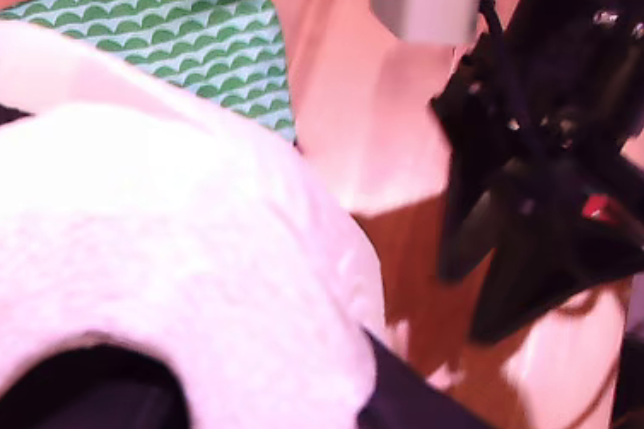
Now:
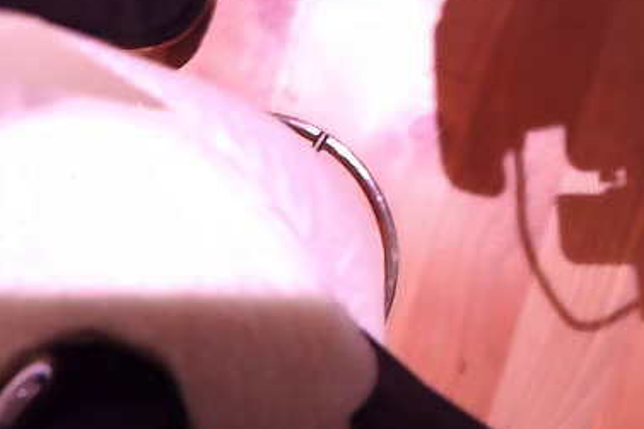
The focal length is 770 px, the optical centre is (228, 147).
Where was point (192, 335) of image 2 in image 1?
moved
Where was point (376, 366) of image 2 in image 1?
on the gripper
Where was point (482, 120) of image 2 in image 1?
[405, 280]
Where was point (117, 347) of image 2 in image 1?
moved
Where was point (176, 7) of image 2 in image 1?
hidden
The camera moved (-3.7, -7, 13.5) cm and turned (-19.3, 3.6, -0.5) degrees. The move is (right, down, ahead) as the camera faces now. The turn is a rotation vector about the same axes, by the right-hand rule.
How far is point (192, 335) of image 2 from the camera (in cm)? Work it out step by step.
Match in image 1: it moved, so can't triangulate
Depth ≈ 8.7 cm
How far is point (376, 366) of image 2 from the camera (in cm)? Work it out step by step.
Match in image 1: it moves with the camera, so can't triangulate
Depth ≈ 10.1 cm
